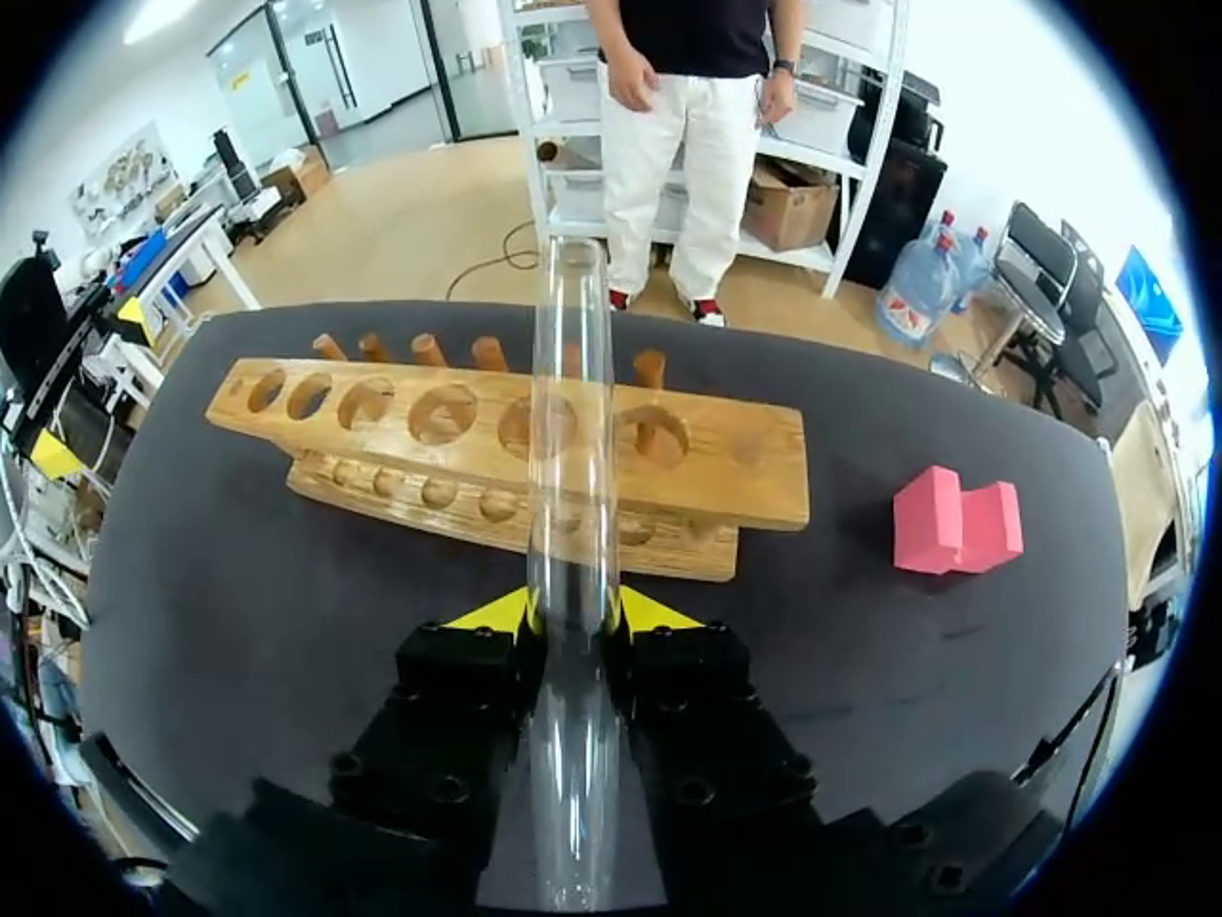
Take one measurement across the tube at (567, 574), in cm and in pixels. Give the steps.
Physical span ≈ 2.1 cm
Edge pixels: (527, 575), (617, 574)
Span in pixels = √((617 - 527)² + (575 - 574)²) = 90 px
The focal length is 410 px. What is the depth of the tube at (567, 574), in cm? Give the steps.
Distance from the camera = focal length × physical span / span in pixels = 410 × 2.1 / 90 = 9.6 cm
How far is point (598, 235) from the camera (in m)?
1.343
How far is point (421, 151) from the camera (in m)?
2.491
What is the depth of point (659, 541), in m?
0.159
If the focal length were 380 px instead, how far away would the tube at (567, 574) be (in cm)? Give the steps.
Distance from the camera = focal length × physical span / span in pixels = 380 × 2.1 / 90 = 8.9 cm
